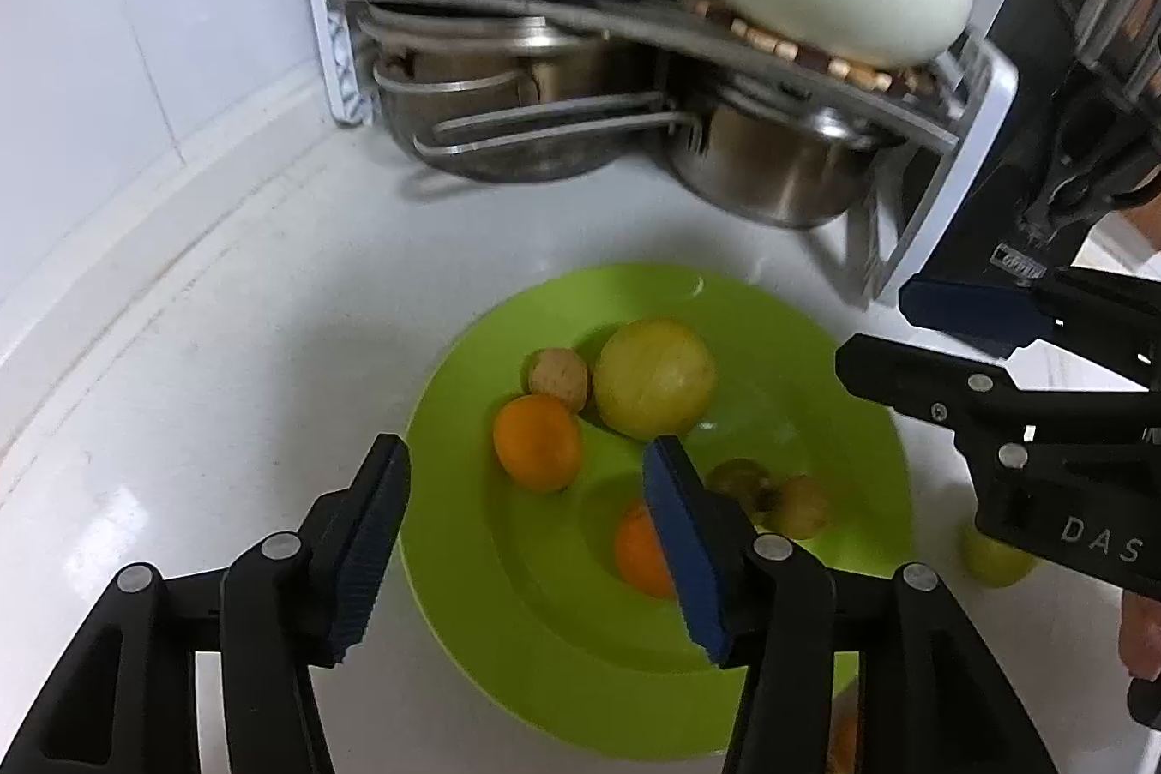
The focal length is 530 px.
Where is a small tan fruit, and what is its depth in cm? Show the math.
Location: (559, 380)
Endpoints: (527, 362), (589, 387)
Size in the image = sqrt((589 - 527)^2 + (387 - 362)^2) = 67 px
True size: about 2.7 cm
Depth = focal length * true size / size in the image = 530 * 2.7 / 67 = 21.4 cm
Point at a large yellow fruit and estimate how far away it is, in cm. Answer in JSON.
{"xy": [655, 367], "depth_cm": 18.9}
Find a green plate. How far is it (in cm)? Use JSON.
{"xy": [791, 322], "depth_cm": 23.7}
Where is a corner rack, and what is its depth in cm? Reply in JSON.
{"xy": [700, 29], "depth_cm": 21.3}
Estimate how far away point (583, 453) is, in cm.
19.5
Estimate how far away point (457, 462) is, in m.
0.197
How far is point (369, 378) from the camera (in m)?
0.240
